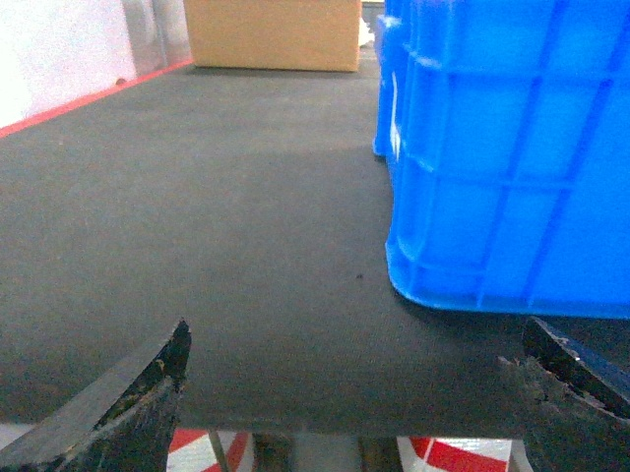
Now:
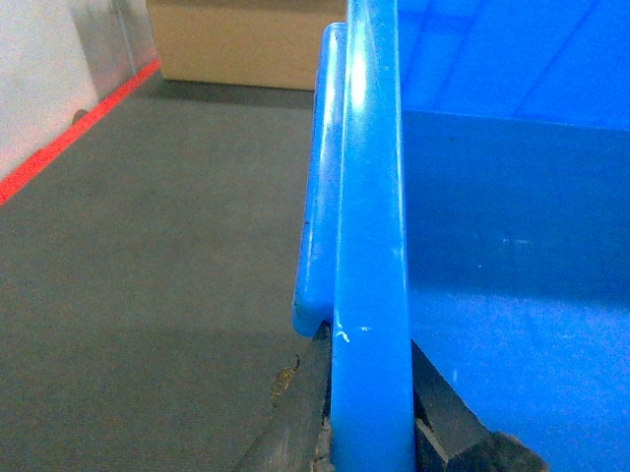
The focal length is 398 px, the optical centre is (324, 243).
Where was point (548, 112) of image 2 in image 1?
out of view
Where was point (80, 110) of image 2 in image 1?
[121, 79]
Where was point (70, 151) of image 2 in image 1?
[118, 96]
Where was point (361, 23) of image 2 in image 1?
out of view
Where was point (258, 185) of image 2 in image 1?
[291, 107]
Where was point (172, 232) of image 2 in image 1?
[220, 123]
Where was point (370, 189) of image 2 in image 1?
out of view
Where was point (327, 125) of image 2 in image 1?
moved
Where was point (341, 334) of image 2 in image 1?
moved
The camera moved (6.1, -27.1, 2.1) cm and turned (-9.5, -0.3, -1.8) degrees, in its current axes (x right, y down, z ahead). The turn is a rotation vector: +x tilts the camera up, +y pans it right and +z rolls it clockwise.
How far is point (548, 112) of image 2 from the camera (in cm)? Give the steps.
Match in image 1: out of view, so can't triangulate
Estimated depth ≈ 29.5 cm
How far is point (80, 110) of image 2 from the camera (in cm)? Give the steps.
Match in image 1: (121, 79)
Lens distortion: small
With the camera's turn undone = (121, 79) rotated by (9.5, 0.3, 1.8) degrees = (112, -11)
Parallax in y = -11 - 110 = -121 px
Pixels from centre = -11 - 243 = -254 px
Depth = (focal length × move down - pixels from centre × move ahead) / parallax = (398 × (-27.1) - (-254) × 2.1) / (-121) = (-10785.8 - (-533.4)) / (-121) = -10252.4 / (-121) = 84.7 cm
